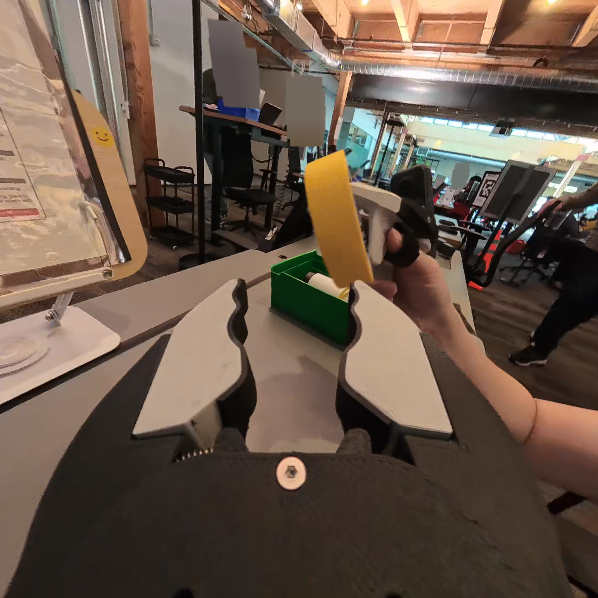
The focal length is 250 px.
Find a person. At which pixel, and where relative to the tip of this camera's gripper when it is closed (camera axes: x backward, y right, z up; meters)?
[570,277], offset (-1.452, 1.728, 0.131)

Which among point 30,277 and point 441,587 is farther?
point 30,277

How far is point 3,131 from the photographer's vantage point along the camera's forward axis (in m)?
0.26

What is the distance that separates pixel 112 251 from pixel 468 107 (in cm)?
671.1

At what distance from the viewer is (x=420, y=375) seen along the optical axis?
0.247ft

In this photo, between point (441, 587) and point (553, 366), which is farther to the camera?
point (553, 366)

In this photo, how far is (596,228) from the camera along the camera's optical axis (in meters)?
1.56

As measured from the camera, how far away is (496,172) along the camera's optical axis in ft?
7.13

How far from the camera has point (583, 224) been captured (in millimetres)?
3431

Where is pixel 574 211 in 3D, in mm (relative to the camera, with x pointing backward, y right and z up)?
(-3255, 3578, 1129)

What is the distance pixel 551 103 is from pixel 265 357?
677.9 centimetres

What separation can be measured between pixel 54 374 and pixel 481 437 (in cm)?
47.1

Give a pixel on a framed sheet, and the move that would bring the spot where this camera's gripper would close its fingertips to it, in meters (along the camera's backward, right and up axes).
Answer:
(48,226), offset (-0.146, -0.288, 0.075)

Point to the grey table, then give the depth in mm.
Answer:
(194, 291), 592 mm

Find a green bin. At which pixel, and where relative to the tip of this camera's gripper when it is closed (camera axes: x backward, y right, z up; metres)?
(304, 301), offset (-0.385, 0.013, -0.013)

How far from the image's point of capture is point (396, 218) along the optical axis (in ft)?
0.72

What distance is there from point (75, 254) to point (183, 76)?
5.78 metres

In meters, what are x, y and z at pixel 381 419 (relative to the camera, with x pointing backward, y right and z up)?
(-0.064, 0.021, -0.031)

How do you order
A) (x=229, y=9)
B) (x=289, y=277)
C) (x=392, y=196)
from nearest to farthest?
(x=392, y=196) < (x=289, y=277) < (x=229, y=9)

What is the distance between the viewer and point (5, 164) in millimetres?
259

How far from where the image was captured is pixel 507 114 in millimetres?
4601
